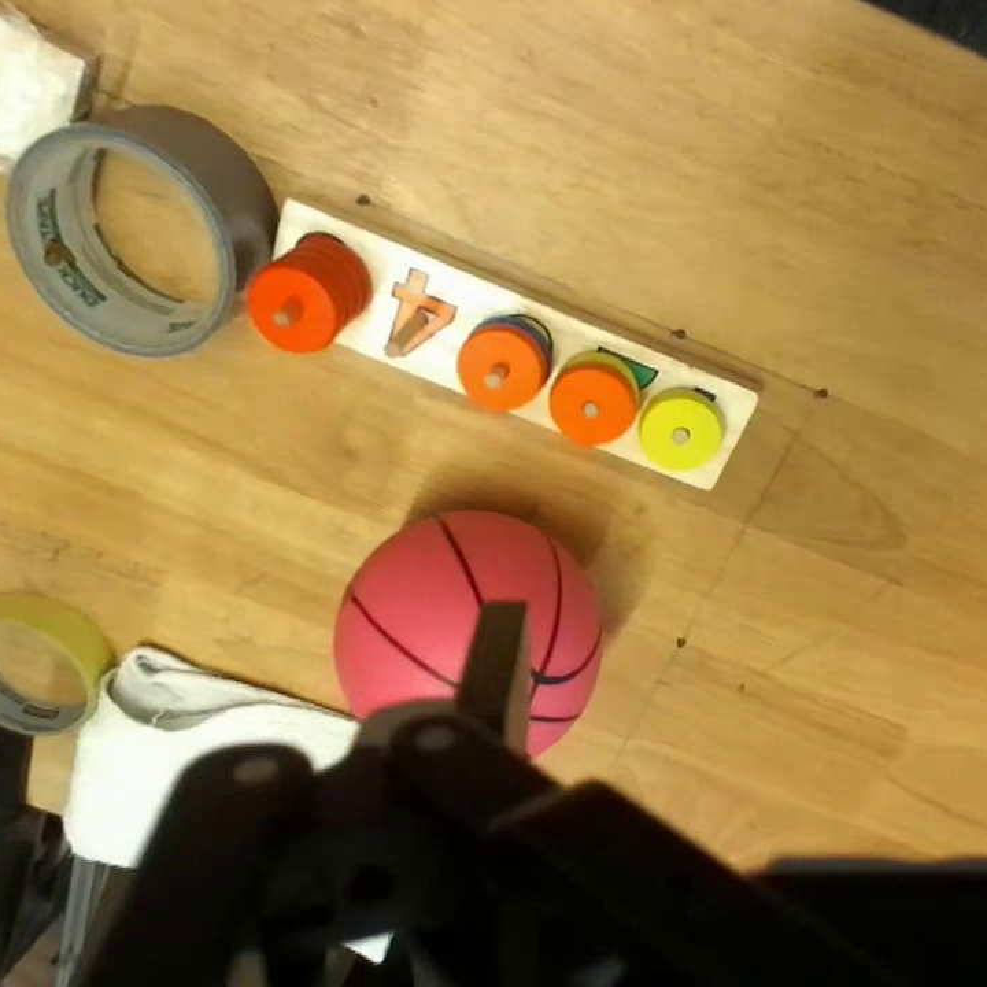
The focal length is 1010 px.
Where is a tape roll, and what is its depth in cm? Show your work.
Location: (110, 306)
Opposite edges: (57, 312), (221, 131)
Apparent size = sqrt((221 - 57)**2 + (312 - 131)**2) = 244 px
Real size ~ 9.8 cm
Depth = focal length * real size / apparent size = 1010 * 9.8 / 244 = 40.6 cm
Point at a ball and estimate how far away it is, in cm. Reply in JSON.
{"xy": [470, 557], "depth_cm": 41.5}
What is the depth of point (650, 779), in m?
0.569
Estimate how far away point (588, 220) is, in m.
0.414
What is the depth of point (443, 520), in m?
0.435
